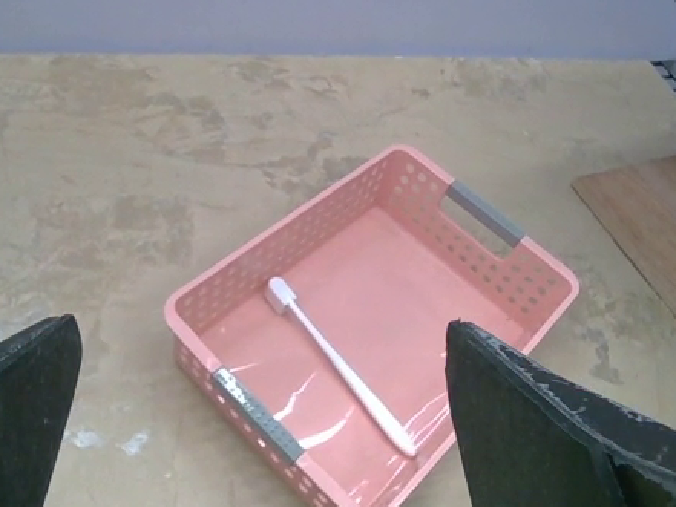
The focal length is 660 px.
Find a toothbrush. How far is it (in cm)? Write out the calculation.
Pixel: (282, 300)
Opposite edges: (269, 282), (411, 457)
Span in the image = √((411 − 269)² + (457 − 282)²) = 225 px
True span ≈ 18.2 cm
Depth = focal length × true span / span in the image = 660 × 18.2 / 225 = 53.4 cm
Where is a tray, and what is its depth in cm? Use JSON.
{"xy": [382, 262], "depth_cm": 63.7}
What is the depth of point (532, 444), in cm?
9.4
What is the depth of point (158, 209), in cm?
62.9
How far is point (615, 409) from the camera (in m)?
0.09
